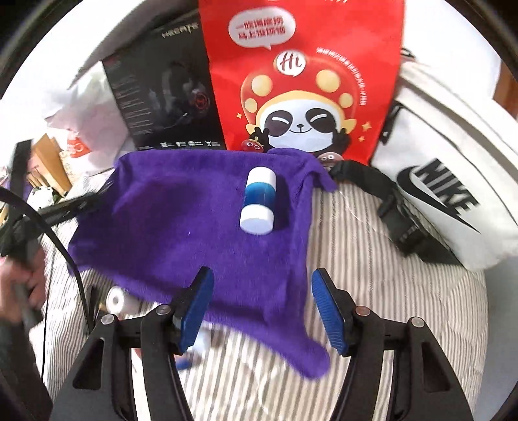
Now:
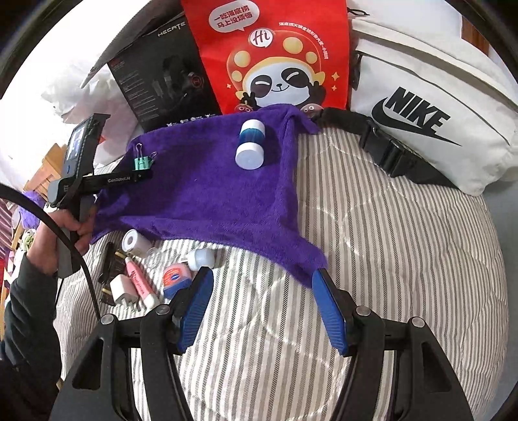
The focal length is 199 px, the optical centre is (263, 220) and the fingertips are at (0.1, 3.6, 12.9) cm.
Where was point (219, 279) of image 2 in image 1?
[217, 360]
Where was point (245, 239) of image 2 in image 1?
[246, 327]
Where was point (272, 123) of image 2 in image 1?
[285, 174]
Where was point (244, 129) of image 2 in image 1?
[253, 181]
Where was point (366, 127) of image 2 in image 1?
[391, 198]
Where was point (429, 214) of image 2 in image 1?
[432, 297]
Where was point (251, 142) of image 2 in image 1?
[261, 205]
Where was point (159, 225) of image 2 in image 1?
[145, 286]
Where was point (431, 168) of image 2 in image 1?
[444, 250]
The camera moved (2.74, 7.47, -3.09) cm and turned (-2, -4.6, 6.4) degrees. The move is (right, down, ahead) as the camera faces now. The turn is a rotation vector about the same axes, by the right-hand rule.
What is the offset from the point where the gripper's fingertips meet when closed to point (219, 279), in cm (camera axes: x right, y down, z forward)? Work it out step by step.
Match in image 1: (217, 360)
Lens distortion: too large to triangulate
Depth ~ 19.5 cm
Right of the camera ~ -4.4 cm
Down from the camera ~ 6.1 cm
Offset = (right, down, depth) - fingertips = (-4.4, 6.1, 19.5) - (0.1, 3.6, 12.9) = (-4.5, 2.5, 6.6) cm
Between the fingers? no
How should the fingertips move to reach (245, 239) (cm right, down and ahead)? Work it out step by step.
Match in image 1: (246, 327)
Lens distortion: too large to triangulate
Depth ~ 18.5 cm
Right of the camera = (x - centre x) * depth / focal length = (245 - 263) * 18.5 / 199 = -1.7 cm
Down from the camera = (y - centre y) * depth / focal length = (239 - 220) * 18.5 / 199 = 1.8 cm
Offset = (right, down, depth) - fingertips = (-1.7, 1.8, 18.5) - (0.1, 3.6, 12.9) = (-1.8, -1.8, 5.6) cm
Between the fingers? no
